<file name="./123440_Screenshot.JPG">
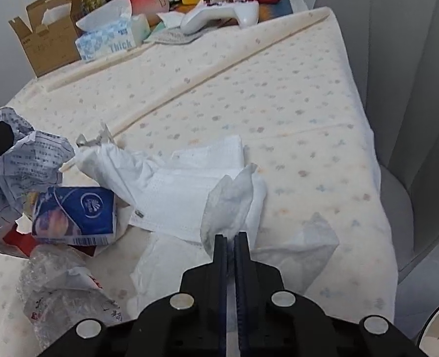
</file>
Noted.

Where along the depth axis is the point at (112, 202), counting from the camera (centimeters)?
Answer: Roughly 23.6 cm from the viewpoint.
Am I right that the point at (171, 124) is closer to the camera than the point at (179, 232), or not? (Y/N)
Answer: N
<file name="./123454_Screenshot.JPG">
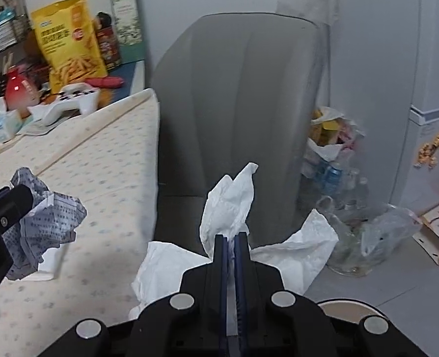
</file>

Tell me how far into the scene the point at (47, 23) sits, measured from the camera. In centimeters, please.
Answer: Its depth is about 71.1 cm.
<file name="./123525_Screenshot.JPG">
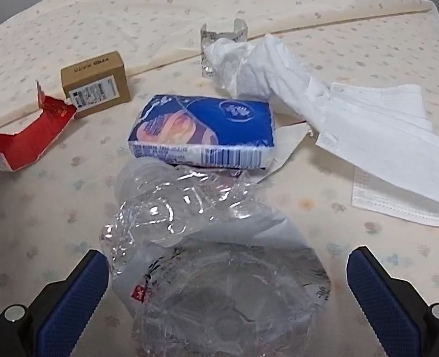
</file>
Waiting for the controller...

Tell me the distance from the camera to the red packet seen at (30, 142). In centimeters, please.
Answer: 17.7 cm from the camera.
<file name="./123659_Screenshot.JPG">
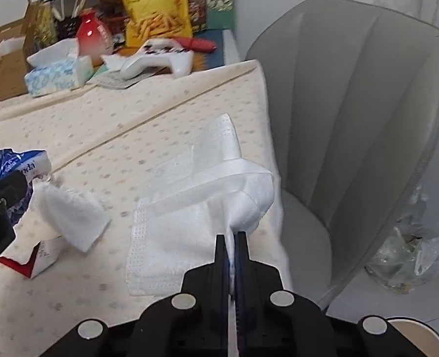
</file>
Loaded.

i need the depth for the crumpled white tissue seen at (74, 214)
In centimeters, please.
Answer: The camera is 26.4 cm from the crumpled white tissue seen at (74, 214).
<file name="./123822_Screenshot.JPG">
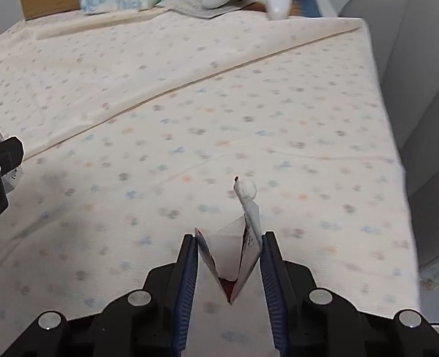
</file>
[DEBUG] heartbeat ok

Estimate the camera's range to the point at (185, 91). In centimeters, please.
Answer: 30.7 cm, roughly.
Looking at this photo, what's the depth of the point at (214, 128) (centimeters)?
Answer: It's roughly 27.2 cm from the lens.
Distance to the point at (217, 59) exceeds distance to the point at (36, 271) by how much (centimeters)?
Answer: The point at (217, 59) sits 13.7 cm further back.
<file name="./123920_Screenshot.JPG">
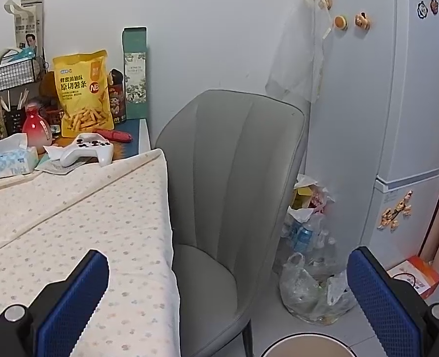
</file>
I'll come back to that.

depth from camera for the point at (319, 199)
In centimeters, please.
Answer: It's roughly 130.7 cm from the lens.
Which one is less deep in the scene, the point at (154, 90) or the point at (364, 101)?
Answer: Pretty sure it's the point at (364, 101).
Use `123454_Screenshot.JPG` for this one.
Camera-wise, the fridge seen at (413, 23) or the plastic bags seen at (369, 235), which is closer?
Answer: The fridge is closest.
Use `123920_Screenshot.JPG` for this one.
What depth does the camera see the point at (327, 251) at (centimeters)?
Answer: The depth is 124.4 cm.
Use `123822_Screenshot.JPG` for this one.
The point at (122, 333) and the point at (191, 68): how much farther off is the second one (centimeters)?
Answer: That's about 24.2 cm.
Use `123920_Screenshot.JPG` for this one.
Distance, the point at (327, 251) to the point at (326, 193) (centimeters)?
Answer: roughly 26.1 cm
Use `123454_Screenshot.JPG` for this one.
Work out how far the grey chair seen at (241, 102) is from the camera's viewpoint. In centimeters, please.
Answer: Looks like 61.5 cm.
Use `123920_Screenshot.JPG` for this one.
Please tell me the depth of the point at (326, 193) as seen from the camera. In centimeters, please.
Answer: Its depth is about 130.2 cm.
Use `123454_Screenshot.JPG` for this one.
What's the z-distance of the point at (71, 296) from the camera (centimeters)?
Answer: Close to 26.8 cm.
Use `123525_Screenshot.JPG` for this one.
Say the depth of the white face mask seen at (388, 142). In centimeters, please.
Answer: Around 15.3 cm.
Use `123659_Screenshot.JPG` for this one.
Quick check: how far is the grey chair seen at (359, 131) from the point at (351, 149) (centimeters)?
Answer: About 4.2 cm.
